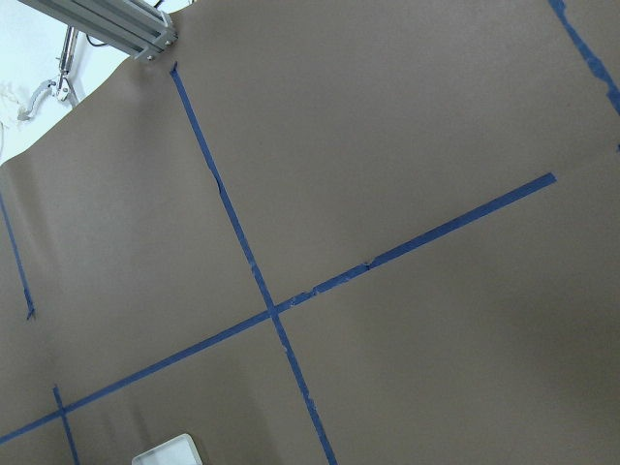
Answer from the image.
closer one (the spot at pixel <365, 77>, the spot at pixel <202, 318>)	The spot at pixel <365, 77>
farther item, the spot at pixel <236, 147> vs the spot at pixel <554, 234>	The spot at pixel <236, 147>
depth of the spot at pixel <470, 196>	17.1 in
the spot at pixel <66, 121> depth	26.7 in
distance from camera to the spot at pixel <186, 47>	23.0 in
